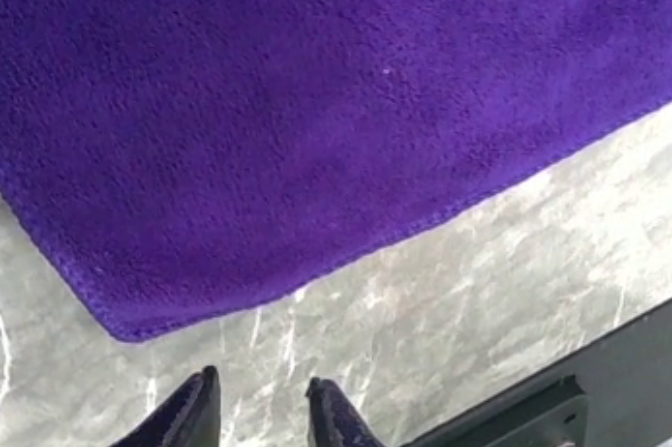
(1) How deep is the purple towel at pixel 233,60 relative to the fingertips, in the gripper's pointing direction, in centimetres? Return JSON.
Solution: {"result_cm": 5.5}
